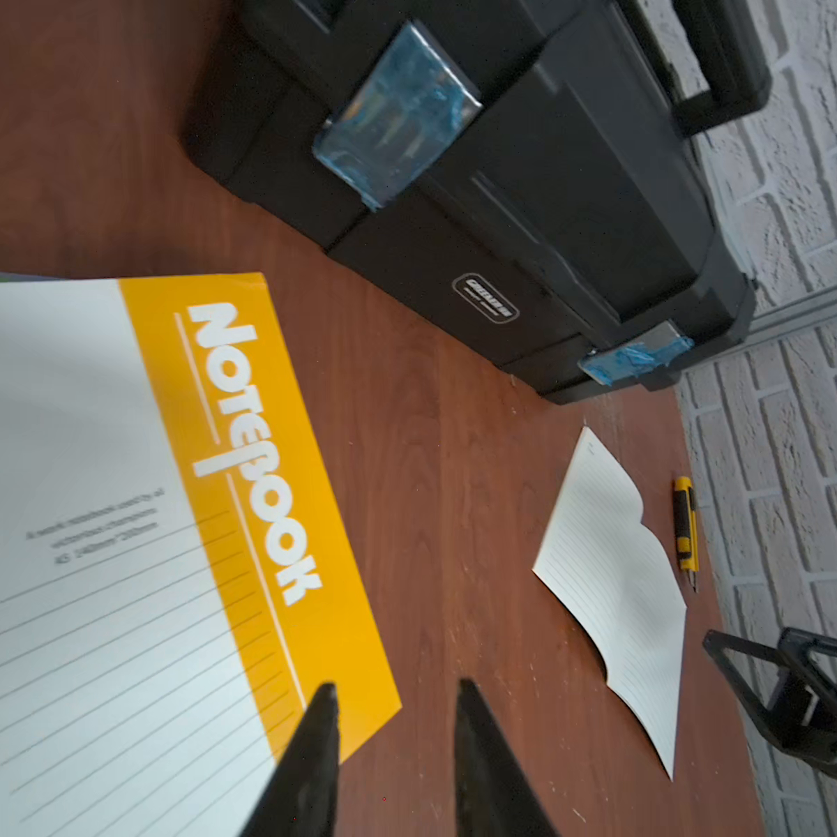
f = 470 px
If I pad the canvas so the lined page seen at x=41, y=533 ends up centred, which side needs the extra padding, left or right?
Left
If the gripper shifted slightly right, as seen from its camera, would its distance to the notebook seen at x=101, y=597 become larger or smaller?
Larger
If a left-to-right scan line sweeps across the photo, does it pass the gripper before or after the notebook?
After
